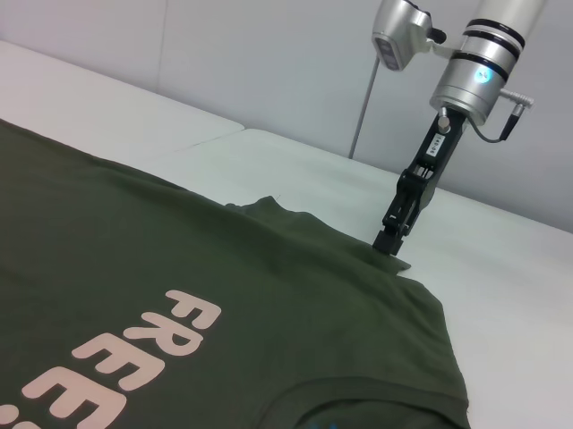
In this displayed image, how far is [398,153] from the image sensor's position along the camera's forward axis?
2.725 feet

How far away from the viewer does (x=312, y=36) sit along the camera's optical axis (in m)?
0.827

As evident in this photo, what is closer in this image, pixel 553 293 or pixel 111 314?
pixel 111 314

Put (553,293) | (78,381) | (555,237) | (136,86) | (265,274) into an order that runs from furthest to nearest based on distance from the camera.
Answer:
1. (136,86)
2. (555,237)
3. (553,293)
4. (265,274)
5. (78,381)

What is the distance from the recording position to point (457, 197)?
2.633 feet

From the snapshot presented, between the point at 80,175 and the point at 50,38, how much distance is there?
1.865ft

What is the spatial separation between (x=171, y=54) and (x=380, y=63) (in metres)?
0.360

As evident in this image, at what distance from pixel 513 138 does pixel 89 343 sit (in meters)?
0.641

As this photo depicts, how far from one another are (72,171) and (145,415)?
35.1 cm

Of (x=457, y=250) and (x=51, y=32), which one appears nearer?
(x=457, y=250)

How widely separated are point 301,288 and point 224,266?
0.069m

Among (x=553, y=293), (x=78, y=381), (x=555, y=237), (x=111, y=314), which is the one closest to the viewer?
(x=78, y=381)

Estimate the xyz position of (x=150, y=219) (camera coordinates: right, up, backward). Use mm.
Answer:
(-123, -2, -521)

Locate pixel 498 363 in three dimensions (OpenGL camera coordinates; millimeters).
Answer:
(170, -114, -430)

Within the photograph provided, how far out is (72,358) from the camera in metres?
0.334

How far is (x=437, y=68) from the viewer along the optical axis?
0.772m

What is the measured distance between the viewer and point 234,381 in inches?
13.63

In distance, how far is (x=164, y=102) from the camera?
0.927 m

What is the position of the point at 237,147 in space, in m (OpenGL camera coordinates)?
(-0.062, 0.102, -0.790)

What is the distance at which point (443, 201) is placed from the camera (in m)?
0.770

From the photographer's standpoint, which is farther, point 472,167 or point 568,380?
point 472,167

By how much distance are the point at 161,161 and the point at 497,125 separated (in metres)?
0.463

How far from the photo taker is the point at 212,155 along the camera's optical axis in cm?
73.8
